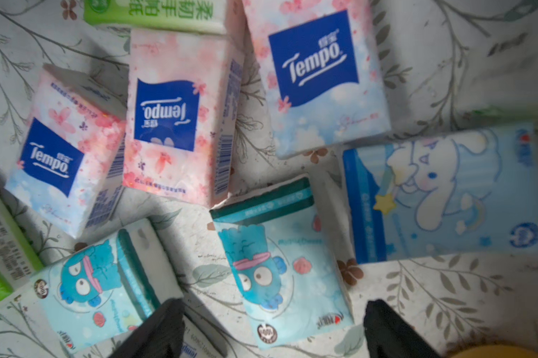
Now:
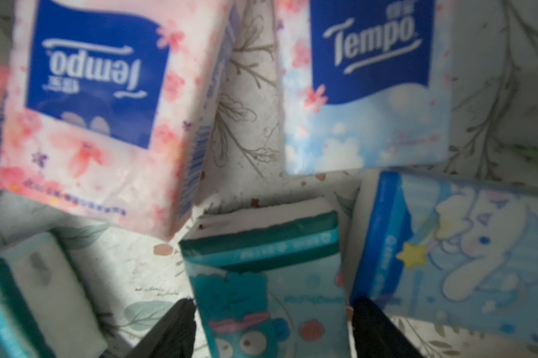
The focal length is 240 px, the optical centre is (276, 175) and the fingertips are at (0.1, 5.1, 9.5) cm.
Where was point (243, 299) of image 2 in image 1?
[251, 244]
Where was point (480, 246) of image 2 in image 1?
[431, 180]
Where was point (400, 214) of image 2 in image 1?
[364, 175]
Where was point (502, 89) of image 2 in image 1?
[455, 67]
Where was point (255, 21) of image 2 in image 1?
[254, 63]
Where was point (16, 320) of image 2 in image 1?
[133, 265]
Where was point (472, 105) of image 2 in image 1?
[431, 85]
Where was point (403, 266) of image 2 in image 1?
[381, 214]
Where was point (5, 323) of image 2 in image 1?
[128, 266]
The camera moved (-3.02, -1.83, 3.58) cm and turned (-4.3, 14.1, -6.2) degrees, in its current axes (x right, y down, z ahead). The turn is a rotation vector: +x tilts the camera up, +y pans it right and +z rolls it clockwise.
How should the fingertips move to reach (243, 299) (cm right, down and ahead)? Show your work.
Same point in image 1: (251, 244)
Lens distortion: small
With the camera's turn undone = (251, 244) rotated by (4.3, -14.1, 6.2) degrees = (183, 222)
Parallax in y = 222 - 299 = -77 px
Pixels from centre = 222 - 175 = 47 px
Depth = (focal length × move down - pixels from centre × move ahead) / parallax = (240 × (-1.83) - 47 × 3.58) / (-77) = (-439.2 - 168.26) / (-77) = -607.46 / (-77) = 7.9 cm
Right of the camera ≈ -1.1 cm
Down from the camera ≈ 3.8 cm
From the fingertips = (right, down, depth) - fingertips = (-1.1, 3.8, 7.9) - (0.1, 5.1, 9.5) = (-1.2, -1.3, -1.6) cm
Would closing now pinch that exact spot? no
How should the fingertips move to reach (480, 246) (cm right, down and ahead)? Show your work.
Same point in image 1: (431, 180)
Lens distortion: small
With the camera's turn undone = (431, 180) rotated by (4.3, -14.1, 6.2) degrees = (357, 174)
Parallax in x = 357 - 480 = -123 px
Pixels from centre = 357 - 276 = 81 px
Depth = (focal length × move right - pixels from centre × move ahead) / parallax = (240 × (-3.02) - 81 × 3.58) / (-123) = (-724.8 - 289.98) / (-123) = -1014.78 / (-123) = 8.3 cm
Right of the camera ≈ 7.1 cm
Down from the camera ≈ 2.3 cm
From the fingertips = (right, down, depth) - fingertips = (7.1, 2.3, 8.3) - (0.1, 5.1, 9.5) = (7.0, -2.8, -1.2) cm
Would closing now pinch that exact spot? no
